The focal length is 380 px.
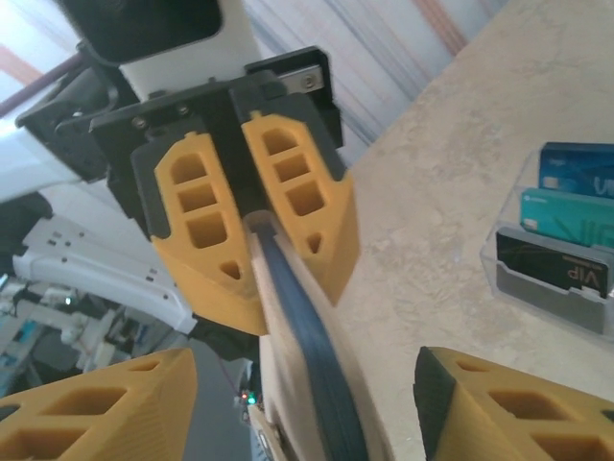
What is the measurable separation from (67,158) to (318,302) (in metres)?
0.236

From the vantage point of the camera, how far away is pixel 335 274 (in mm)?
108

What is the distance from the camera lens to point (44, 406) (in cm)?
6.4

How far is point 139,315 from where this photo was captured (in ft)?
3.460

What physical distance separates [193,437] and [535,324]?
524mm

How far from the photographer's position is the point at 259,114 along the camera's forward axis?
12.8cm

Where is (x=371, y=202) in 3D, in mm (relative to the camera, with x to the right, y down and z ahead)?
(103, -40, 580)

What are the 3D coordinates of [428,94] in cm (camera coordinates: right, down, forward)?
(20.7, -22.4, 63.1)

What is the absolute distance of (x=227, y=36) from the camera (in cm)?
13.3

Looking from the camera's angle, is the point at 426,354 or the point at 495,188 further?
the point at 495,188

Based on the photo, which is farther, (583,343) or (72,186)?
(72,186)

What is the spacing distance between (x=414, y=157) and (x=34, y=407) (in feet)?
1.819

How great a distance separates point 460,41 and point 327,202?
71.4 cm

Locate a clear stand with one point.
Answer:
(549,286)

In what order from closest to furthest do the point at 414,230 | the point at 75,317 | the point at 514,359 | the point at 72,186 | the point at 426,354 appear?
the point at 426,354 < the point at 514,359 < the point at 414,230 < the point at 72,186 < the point at 75,317

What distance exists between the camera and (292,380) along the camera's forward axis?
78 mm

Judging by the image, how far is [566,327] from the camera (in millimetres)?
287

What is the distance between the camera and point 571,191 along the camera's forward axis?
0.290 metres
